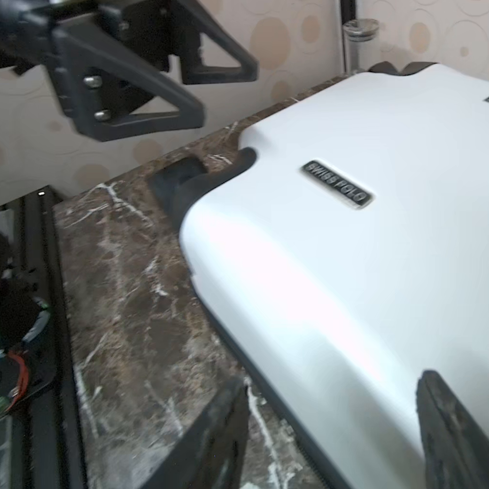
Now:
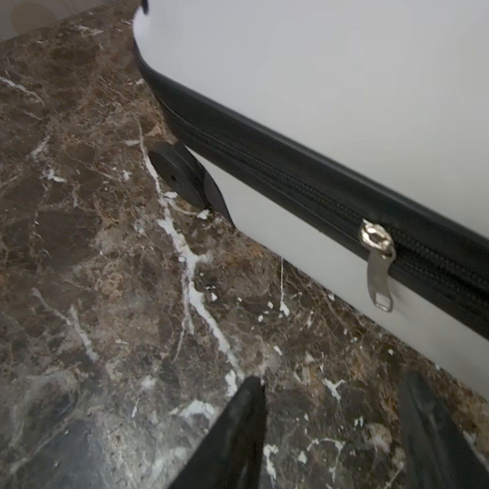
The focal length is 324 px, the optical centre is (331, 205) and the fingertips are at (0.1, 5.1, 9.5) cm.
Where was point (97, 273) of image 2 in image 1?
[187, 373]
